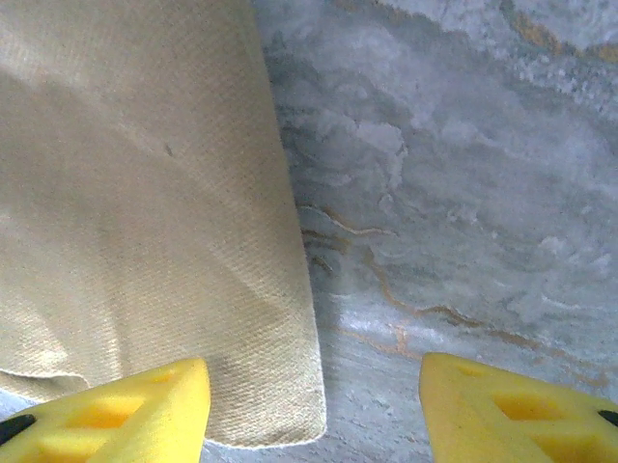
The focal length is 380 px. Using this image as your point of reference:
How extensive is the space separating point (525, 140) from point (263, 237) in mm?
70

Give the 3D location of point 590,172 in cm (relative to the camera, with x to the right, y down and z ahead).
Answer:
(6.5, -1.4, 8.7)

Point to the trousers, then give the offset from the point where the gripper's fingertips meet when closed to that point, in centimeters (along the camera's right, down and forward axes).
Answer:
(145, 212), offset (-5.2, -4.1, 2.2)

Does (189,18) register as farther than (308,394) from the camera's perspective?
No

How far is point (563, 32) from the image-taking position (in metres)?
0.082

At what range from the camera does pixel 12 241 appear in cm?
13.3

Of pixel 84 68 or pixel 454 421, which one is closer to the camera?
pixel 454 421

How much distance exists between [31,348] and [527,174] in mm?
180

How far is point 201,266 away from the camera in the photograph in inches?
4.38

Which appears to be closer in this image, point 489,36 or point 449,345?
point 489,36

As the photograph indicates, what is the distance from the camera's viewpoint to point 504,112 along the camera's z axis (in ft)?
0.293

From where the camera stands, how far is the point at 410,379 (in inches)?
4.53

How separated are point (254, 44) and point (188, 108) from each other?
0.023m

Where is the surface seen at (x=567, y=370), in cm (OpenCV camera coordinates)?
(6.9, 3.7, 10.0)

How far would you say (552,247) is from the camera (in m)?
0.094

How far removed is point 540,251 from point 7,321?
0.184m

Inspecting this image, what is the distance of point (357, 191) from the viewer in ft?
0.344

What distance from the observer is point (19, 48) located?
0.361 feet
